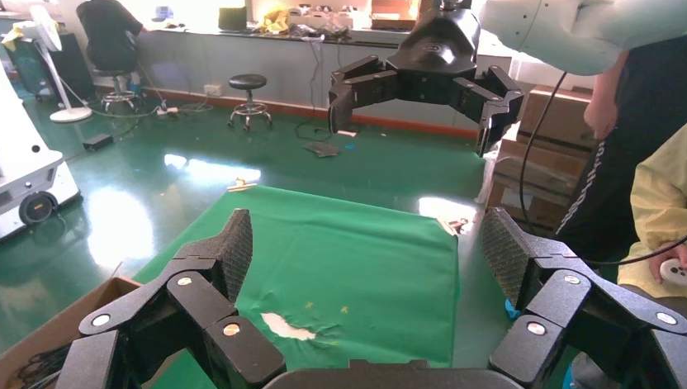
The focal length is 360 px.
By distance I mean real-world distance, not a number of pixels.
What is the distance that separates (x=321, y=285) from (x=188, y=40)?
3.515m

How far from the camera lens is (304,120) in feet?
11.105

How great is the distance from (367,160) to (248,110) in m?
1.291

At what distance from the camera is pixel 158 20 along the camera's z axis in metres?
3.488

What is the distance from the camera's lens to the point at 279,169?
8.524ft

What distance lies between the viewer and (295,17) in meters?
2.999

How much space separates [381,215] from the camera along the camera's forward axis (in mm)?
871

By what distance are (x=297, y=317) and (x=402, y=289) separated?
0.206 meters

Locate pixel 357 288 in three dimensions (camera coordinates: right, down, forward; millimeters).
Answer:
(26, 179, 681)

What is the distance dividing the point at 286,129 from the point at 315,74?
555 millimetres

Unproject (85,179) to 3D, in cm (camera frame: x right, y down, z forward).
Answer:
(-173.0, -10.0, 240.2)

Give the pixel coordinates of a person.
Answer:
[647, 121]

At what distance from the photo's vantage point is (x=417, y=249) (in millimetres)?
776

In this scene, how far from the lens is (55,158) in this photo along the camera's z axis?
1946mm

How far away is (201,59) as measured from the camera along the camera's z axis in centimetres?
351.7

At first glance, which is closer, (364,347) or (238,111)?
(364,347)

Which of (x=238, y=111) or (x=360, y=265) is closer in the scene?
(x=360, y=265)

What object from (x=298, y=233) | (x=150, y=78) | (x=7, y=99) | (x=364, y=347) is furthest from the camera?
(x=150, y=78)
